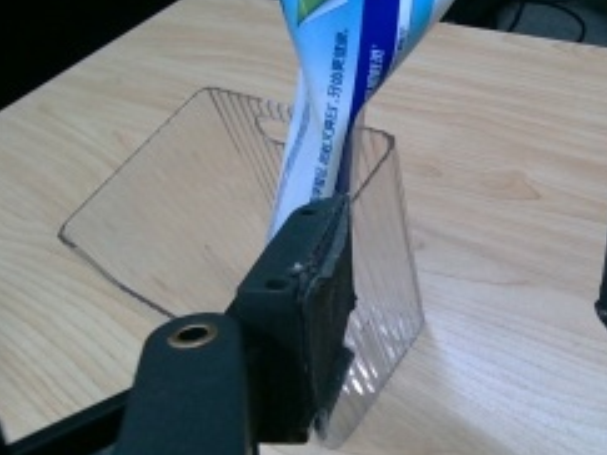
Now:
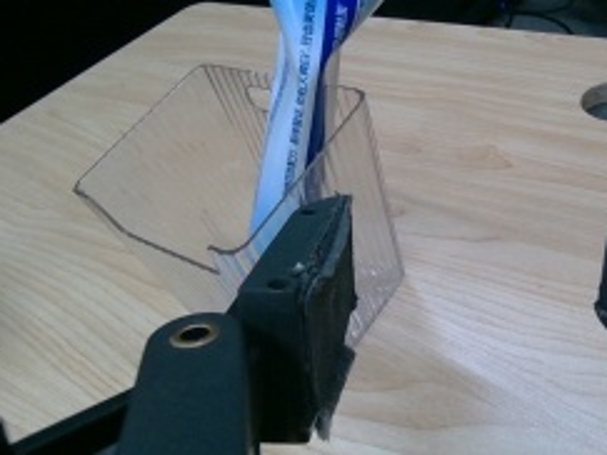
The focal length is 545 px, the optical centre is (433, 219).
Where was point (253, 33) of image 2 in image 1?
[260, 28]
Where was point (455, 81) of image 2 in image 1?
[478, 94]
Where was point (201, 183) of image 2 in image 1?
[202, 217]
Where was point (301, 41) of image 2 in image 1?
[327, 91]
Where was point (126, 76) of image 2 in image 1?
[122, 70]
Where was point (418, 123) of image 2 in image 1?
[438, 141]
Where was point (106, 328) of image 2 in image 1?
[96, 366]
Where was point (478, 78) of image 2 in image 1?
[502, 92]
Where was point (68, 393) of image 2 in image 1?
hidden
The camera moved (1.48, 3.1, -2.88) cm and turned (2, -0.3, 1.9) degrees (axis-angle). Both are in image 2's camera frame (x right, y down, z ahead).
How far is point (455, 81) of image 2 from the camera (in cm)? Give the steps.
Match in image 1: (478, 94)
Lens distortion: small
Corrected for the turn = (478, 94) rotated by (-2, 0.3, -1.9) degrees = (477, 112)
Disparity in y = 112 − 81 = 31 px
Pixels from centre = 112 − 219 = -107 px
Depth = (focal length × move down − pixels from centre × move ahead) / disparity = (545 × 3.1 − (-107) × (-2.88)) / 31 = (1689.5 − 308.16) / 31 = 1381.34 / 31 = 44.6 cm
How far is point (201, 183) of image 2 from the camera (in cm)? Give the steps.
Match in image 1: (202, 217)
Lens distortion: small
Corrected for the turn = (202, 217) rotated by (-2, 0.3, -1.9) degrees = (206, 244)
Disparity in y = 244 − 183 = 61 px
Pixels from centre = 244 − 219 = 25 px
Depth = (focal length × move down − pixels from centre × move ahead) / disparity = (545 × 3.1 − 25 × (-2.88)) / 61 = (1689.5 − (-72)) / 61 = 1761.5 / 61 = 28.9 cm
